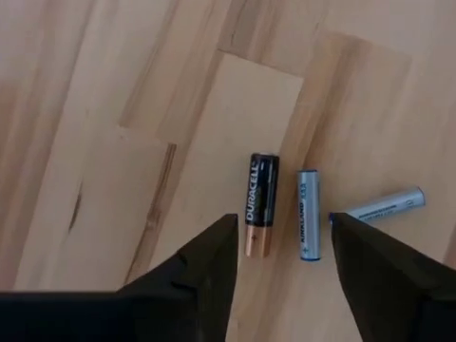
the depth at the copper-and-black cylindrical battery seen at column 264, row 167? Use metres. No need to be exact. About 0.14 metres from the camera.
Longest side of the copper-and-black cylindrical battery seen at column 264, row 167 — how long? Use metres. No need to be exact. Probably 0.05 metres.
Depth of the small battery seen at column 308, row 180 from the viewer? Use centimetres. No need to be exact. It's roughly 14 centimetres from the lens.
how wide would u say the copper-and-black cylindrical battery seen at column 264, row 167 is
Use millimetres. I'd put it at 13 millimetres.
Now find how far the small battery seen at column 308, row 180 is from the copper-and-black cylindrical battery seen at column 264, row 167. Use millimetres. 21 millimetres
